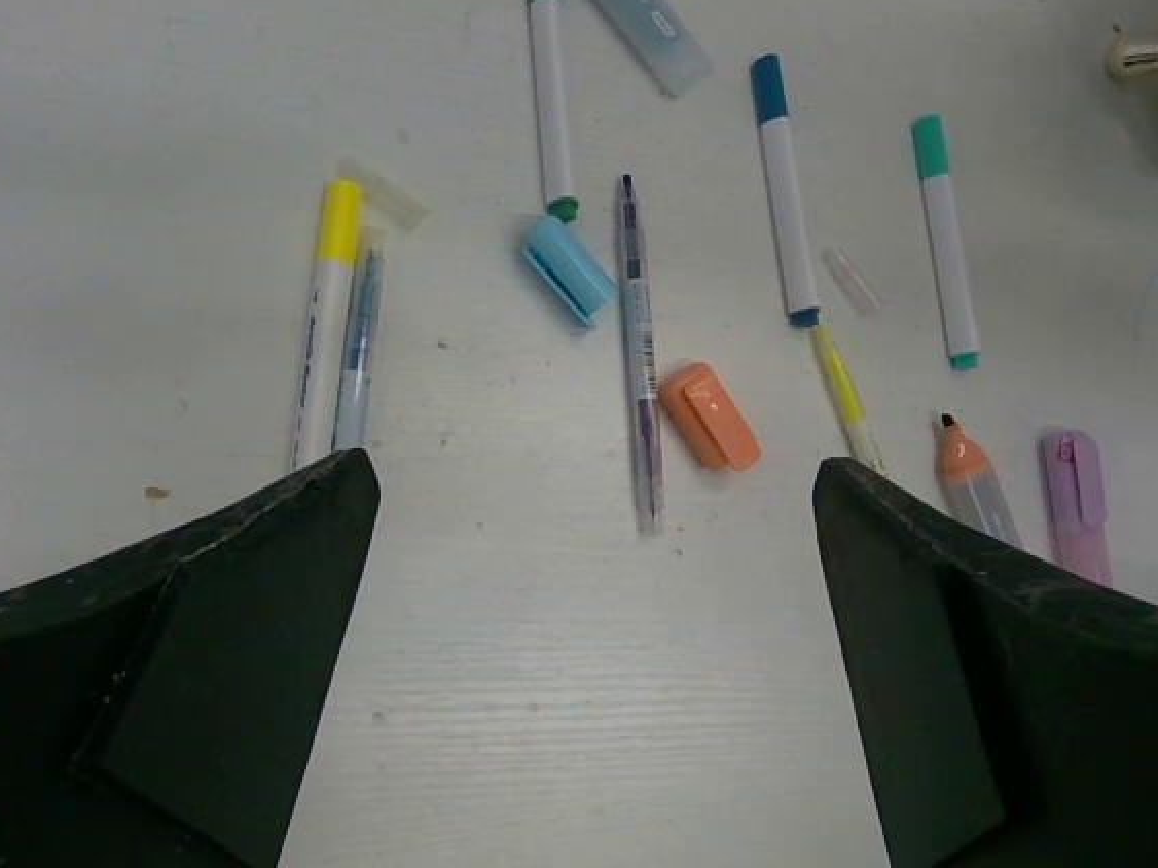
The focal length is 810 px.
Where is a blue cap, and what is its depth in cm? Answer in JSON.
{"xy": [556, 251], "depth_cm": 30.1}
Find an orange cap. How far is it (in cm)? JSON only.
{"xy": [692, 395], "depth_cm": 31.5}
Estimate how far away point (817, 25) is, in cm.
38.0
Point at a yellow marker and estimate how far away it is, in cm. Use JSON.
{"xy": [844, 393], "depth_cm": 35.1}
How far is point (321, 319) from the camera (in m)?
0.28
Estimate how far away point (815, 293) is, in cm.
34.8
